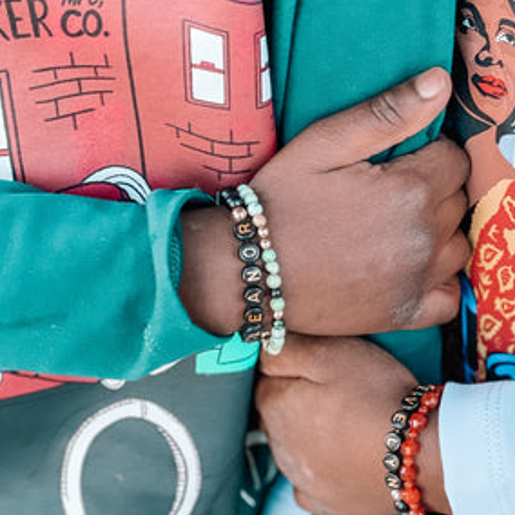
Q: Straight-line distance, the letter bead bracelet seen at (256, 269) to the beaded bracelet seen at (269, 271)?
A: 0.5 cm
Q: Checking: how far is the letter bead bracelet seen at (256, 269) from my camera right now?
A. 84.0 cm
B. 29.6 cm
C. 141.7 cm
D. 49.8 cm
A: D
Q: Depth of the beaded bracelet seen at (269, 271) from the viewer?
A. 28.1 cm
B. 50.1 cm
C. 15.8 cm
D. 8.8 cm
A: B
Q: What distance is the spot at (218, 198) from the camera at?
A. 185.1 cm
B. 50.6 cm
C. 354.1 cm
D. 96.8 cm
A: B
Q: What is the depth value of the spot at (457, 75)?
A. 7.0 cm
B. 13.7 cm
C. 26.6 cm
D. 51.8 cm
A: D
